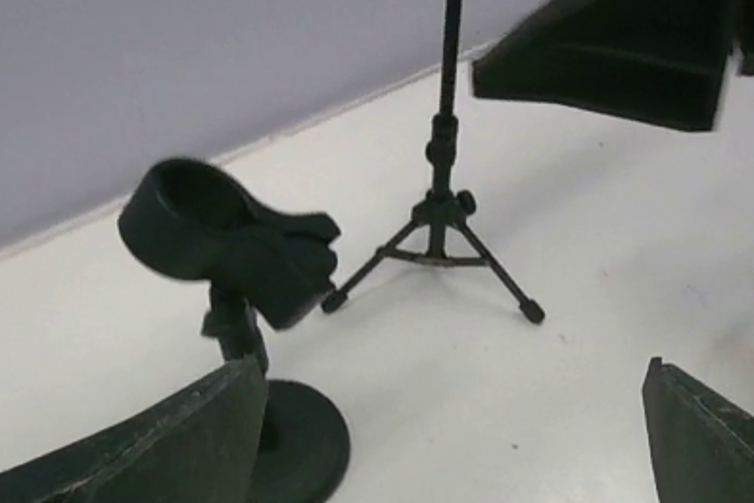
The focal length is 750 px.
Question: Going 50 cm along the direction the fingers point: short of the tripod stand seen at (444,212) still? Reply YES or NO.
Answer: NO.

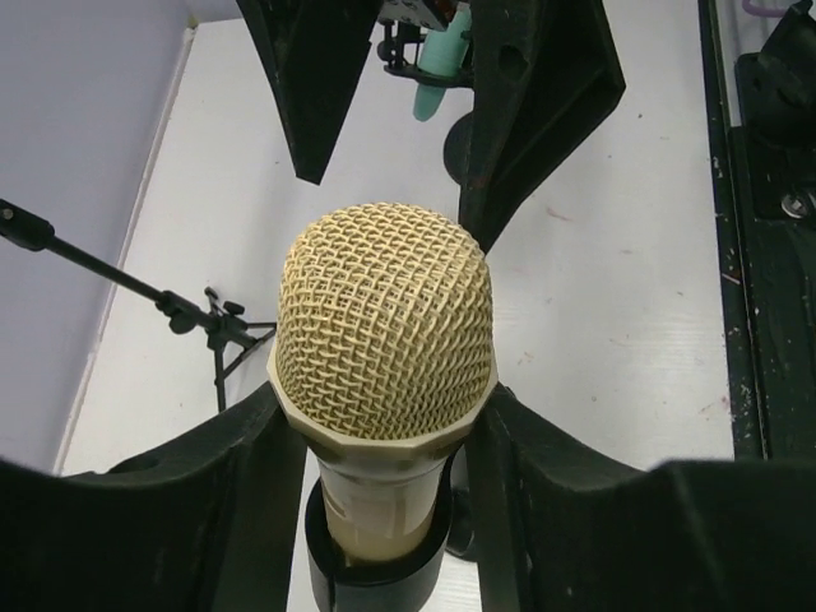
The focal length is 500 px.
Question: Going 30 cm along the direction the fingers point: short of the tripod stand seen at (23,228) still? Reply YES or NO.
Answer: NO.

